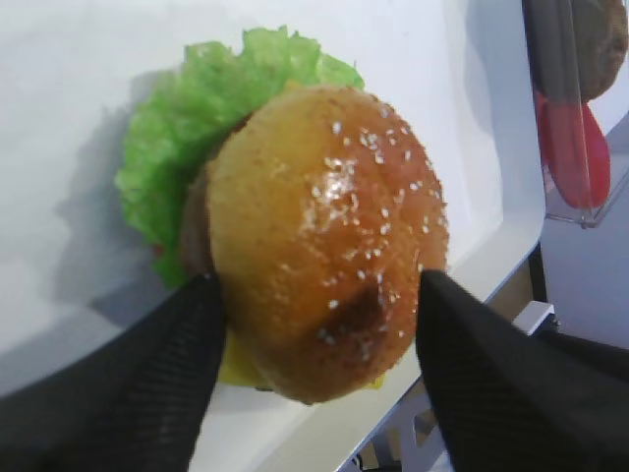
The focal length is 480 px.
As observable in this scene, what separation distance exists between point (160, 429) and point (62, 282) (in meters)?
0.084

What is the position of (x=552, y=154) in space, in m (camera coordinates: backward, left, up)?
(-0.317, -0.155, 0.039)

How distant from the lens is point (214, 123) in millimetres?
152

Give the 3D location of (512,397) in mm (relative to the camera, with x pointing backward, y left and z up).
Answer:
(-70, -28, -26)

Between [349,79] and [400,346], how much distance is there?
106mm

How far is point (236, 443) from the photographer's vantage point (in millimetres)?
194

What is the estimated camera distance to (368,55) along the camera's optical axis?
22.8 centimetres

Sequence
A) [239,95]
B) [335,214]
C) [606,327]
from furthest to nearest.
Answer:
[606,327] → [239,95] → [335,214]

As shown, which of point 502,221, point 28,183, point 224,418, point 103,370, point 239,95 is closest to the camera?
point 103,370

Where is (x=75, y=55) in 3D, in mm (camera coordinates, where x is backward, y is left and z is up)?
(-140, 70, 46)

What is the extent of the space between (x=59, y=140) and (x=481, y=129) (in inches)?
9.70

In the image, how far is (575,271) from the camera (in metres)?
1.789

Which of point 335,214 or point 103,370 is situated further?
point 335,214

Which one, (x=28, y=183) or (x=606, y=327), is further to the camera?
(x=606, y=327)

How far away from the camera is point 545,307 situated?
19.83 inches

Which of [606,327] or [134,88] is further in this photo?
[606,327]

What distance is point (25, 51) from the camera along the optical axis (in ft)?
0.432

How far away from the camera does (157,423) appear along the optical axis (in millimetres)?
77

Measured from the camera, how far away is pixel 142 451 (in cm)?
7.0

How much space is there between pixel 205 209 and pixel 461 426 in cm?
7.8

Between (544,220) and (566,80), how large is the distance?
0.093 meters

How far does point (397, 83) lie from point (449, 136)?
0.186ft

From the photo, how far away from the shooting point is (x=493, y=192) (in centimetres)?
32.5
